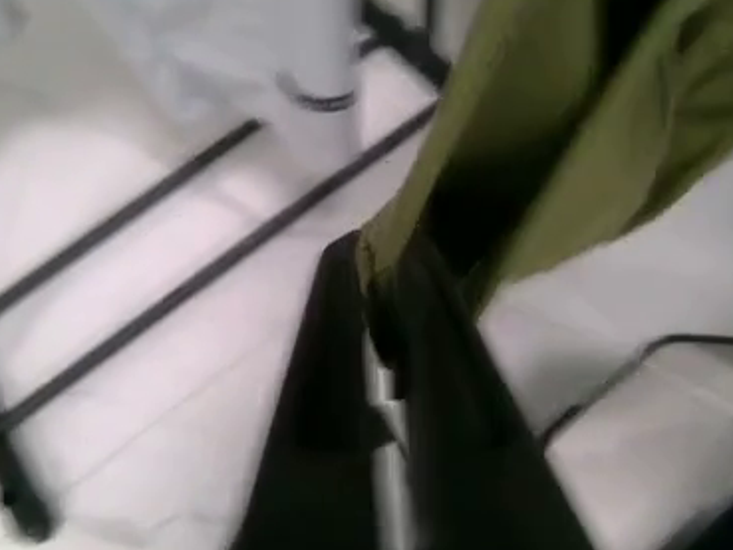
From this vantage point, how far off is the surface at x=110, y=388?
28.8 inches
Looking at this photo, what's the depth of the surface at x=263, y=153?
33.1 inches
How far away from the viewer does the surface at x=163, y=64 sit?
22.2 inches
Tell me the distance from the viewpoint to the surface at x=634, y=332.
28.7 inches
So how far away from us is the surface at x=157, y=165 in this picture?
33.0 inches
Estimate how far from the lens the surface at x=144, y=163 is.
33.1 inches
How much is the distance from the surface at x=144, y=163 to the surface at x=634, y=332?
25.1 inches
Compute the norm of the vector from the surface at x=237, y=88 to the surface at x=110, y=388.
15.3 inches
